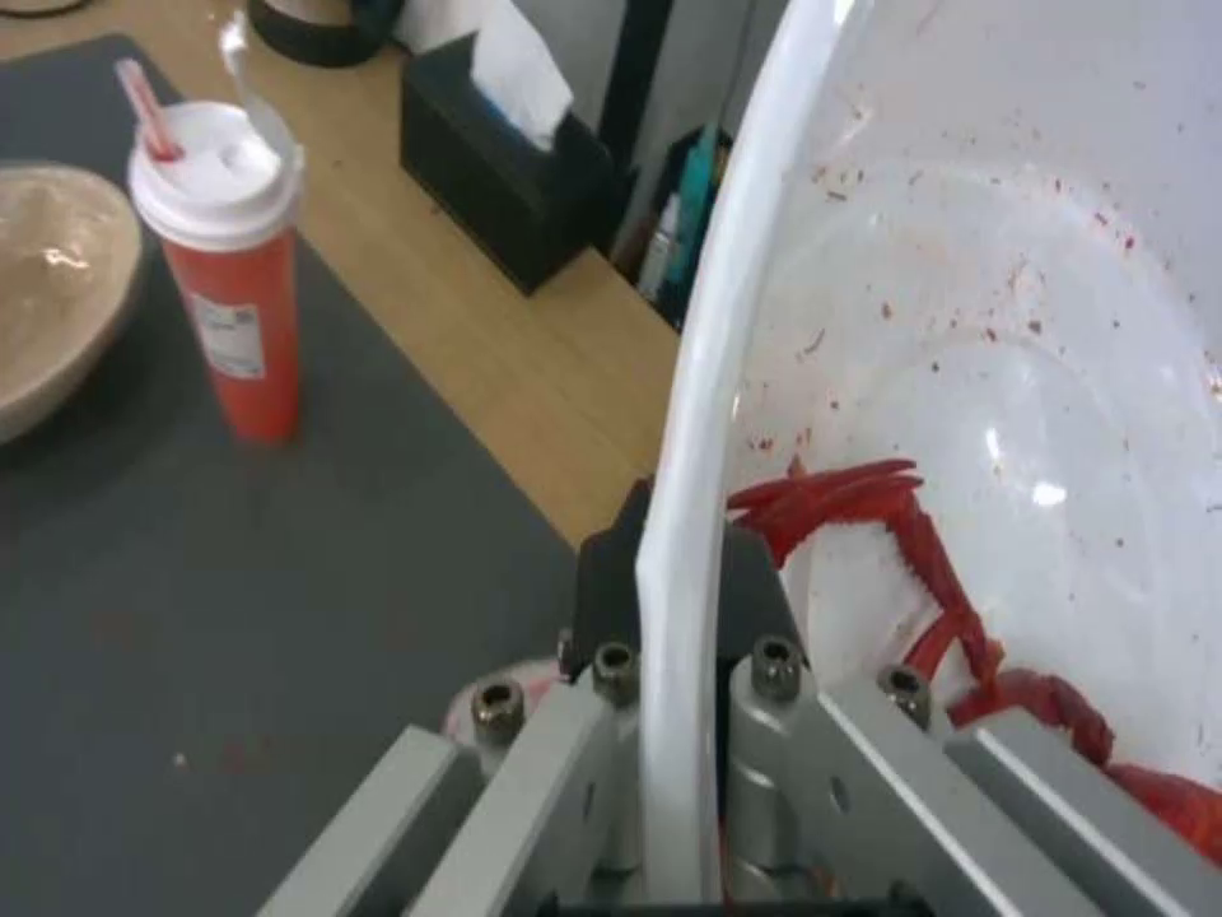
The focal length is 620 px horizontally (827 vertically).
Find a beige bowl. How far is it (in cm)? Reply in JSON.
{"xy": [70, 231], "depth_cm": 49.0}
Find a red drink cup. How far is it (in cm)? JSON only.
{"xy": [218, 205], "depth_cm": 35.9}
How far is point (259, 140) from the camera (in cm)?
38.6
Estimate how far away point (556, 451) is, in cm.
59.4
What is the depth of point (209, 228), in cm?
36.0
